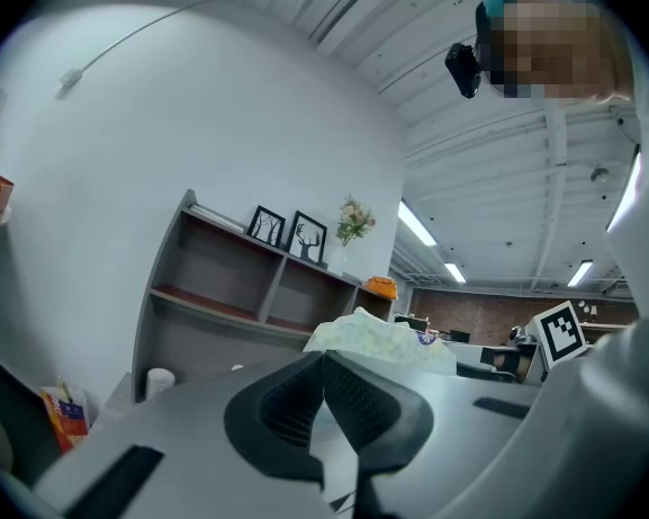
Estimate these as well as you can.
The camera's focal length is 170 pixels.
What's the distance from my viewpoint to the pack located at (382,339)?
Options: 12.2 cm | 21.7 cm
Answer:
12.2 cm
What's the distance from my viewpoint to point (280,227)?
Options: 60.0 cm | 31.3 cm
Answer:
60.0 cm
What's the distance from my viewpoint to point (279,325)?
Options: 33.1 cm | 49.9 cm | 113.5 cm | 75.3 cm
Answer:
49.9 cm
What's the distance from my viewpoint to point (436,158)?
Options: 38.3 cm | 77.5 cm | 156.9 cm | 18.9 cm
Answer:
156.9 cm
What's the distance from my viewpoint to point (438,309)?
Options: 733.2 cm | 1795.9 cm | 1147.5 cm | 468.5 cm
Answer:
468.5 cm
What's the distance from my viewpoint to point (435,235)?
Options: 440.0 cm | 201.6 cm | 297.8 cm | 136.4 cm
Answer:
297.8 cm
